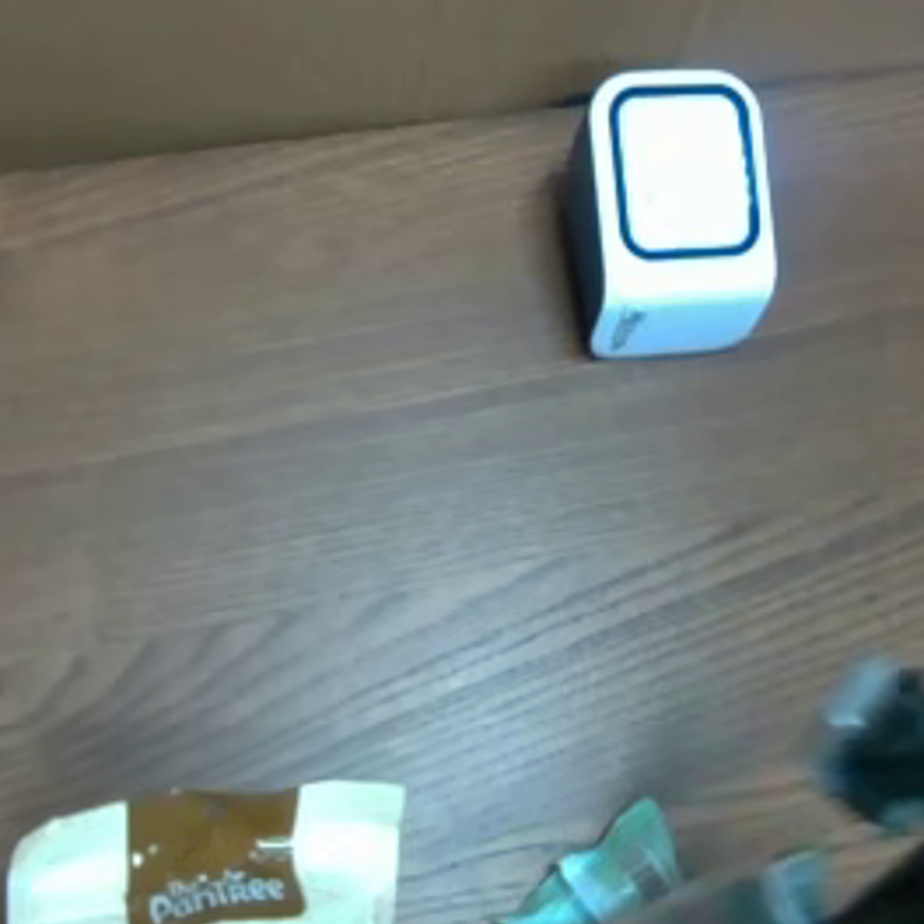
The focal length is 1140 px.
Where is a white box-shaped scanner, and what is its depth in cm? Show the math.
Position in the image: (666, 201)
Edges: (655, 73), (680, 352)
Apparent span = √((680 − 655)² + (352 − 73)²) = 280 px
Actual span ≈ 13.9 cm
Distance = focal length × actual span ÷ apparent span = 1140 × 13.9 ÷ 280 = 56.6 cm
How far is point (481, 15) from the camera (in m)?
0.577
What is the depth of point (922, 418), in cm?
61.7
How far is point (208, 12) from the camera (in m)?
0.532
